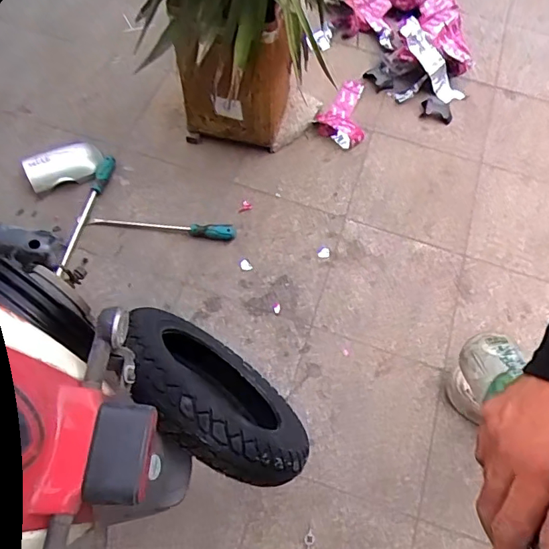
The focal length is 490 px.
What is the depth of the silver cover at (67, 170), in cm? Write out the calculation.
Edge pixels: (26, 177), (103, 155)
Actual span parallel to the image plane ≈ 19.0 cm
Apparent span = √((103 − 26)² + (177 − 155)²) = 80 px
Depth = focal length × actual span / apparent span = 490 × 19.0 / 80 = 116.4 cm
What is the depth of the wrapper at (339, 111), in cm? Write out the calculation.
Edge pixels: (346, 81), (346, 150)
Actual span parallel to the image plane ≈ 19.0 cm
Apparent span = 150 − 81 = 69 px
Depth = focal length × actual span / apparent span = 490 × 19.0 / 69 = 134.9 cm
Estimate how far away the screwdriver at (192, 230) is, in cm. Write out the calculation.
Edge pixels: (88, 224), (236, 230)
Actual span parallel to the image plane ≈ 34.5 cm
Apparent span = √((236 − 88)² + (230 − 224)²) = 148 px
Depth = focal length × actual span / apparent span = 490 × 34.5 / 148 = 114.2 cm
